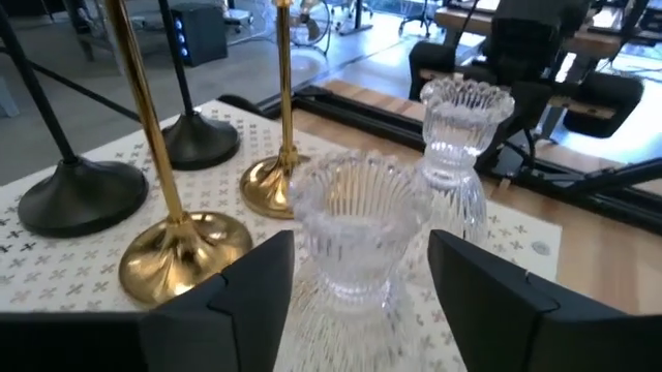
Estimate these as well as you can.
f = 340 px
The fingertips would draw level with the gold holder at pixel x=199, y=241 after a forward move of 2in.
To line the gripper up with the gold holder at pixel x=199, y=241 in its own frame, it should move 3in to the left and 1in down.
